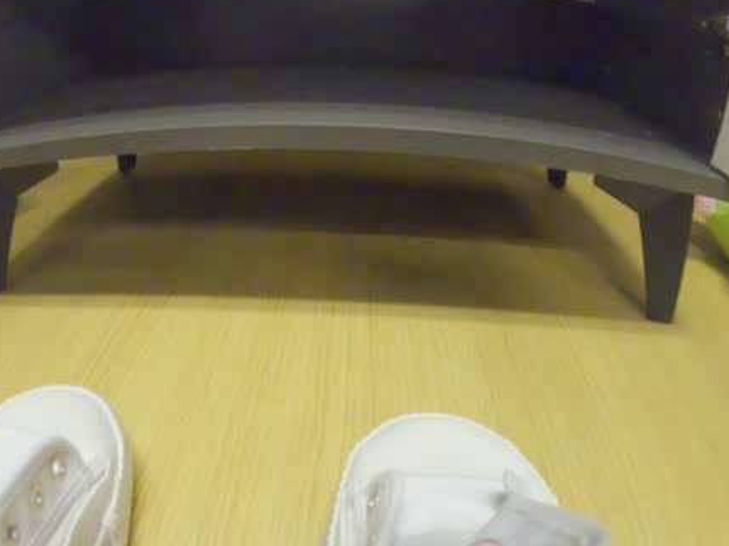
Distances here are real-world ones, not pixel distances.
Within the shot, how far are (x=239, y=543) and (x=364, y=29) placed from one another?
0.495 m

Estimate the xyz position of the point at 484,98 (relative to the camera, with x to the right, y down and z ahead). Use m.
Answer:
(0.081, -0.136, 0.344)

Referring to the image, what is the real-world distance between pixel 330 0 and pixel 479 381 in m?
0.424

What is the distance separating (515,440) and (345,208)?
274mm

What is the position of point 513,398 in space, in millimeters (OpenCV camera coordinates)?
(76, 69, 259)

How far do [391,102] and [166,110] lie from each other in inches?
5.07

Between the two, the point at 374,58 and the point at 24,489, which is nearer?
the point at 24,489

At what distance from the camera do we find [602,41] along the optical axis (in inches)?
17.30

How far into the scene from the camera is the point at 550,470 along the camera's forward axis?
217 mm

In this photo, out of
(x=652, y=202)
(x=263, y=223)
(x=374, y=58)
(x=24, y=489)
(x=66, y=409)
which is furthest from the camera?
(x=374, y=58)

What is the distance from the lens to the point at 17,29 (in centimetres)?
30.8

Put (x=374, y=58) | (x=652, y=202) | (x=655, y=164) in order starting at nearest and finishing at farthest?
(x=655, y=164)
(x=652, y=202)
(x=374, y=58)

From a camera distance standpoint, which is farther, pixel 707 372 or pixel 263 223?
pixel 263 223

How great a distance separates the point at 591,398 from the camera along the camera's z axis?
0.262m

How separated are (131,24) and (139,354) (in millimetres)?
401

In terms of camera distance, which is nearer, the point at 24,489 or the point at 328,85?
the point at 24,489

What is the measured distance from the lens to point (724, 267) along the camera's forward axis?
0.425m

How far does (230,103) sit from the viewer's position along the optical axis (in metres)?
0.300

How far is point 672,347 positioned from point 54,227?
0.488 metres

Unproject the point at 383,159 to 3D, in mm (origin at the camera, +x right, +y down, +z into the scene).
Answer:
(21, -139, 573)

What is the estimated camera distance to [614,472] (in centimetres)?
21.7

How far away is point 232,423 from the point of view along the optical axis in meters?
0.233

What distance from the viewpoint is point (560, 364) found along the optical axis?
28.5 cm
